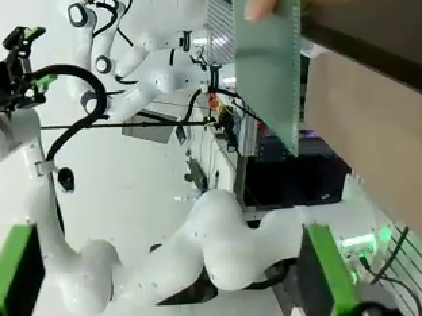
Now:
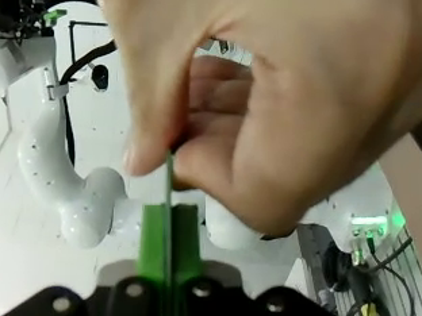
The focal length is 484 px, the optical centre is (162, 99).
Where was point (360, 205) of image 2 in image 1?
[346, 229]
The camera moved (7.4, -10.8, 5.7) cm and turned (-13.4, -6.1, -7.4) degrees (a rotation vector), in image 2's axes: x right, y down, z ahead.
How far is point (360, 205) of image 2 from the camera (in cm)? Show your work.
Match in image 1: (346, 229)
Lens distortion: too large to triangulate
Depth by eye: about 91.3 cm
